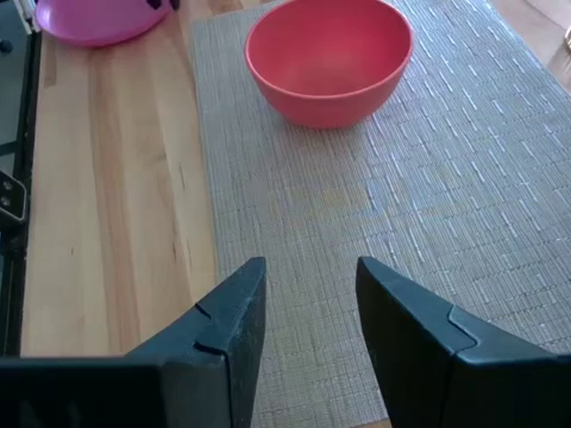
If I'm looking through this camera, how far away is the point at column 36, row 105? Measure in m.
0.460
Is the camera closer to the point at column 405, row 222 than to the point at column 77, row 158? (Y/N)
Y
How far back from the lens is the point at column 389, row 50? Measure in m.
0.369
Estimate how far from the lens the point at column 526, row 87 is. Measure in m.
0.388
